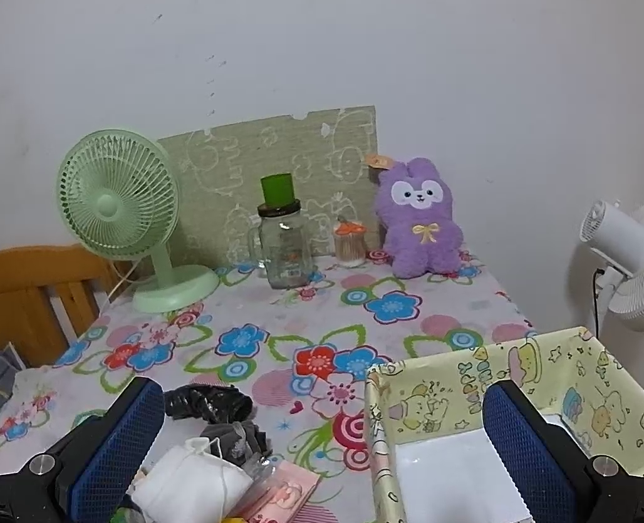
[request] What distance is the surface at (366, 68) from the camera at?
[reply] 64.6 centimeters
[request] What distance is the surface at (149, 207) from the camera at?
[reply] 53.0 centimeters
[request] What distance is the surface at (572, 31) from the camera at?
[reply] 57.8 centimeters
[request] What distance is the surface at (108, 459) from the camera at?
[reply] 7.0 centimeters
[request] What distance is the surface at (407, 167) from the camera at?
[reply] 68.5 centimeters
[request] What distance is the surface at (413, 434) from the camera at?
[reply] 29.2 centimeters
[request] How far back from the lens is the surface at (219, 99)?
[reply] 67.2 centimeters
